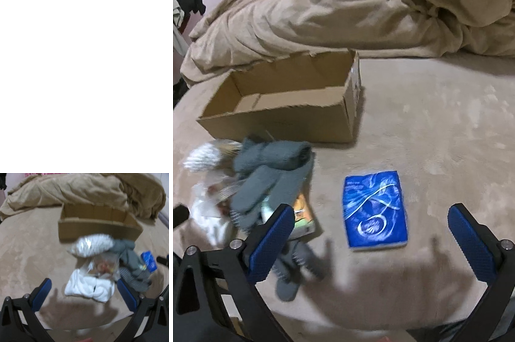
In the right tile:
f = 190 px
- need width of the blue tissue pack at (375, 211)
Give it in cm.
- 5.8cm or so.
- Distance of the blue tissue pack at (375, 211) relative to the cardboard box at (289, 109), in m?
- I get 0.134m.
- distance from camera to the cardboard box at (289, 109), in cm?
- 17.9cm.
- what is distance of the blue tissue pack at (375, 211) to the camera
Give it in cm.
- Close to 16.7cm.
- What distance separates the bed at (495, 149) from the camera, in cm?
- About 21.2cm from the camera.
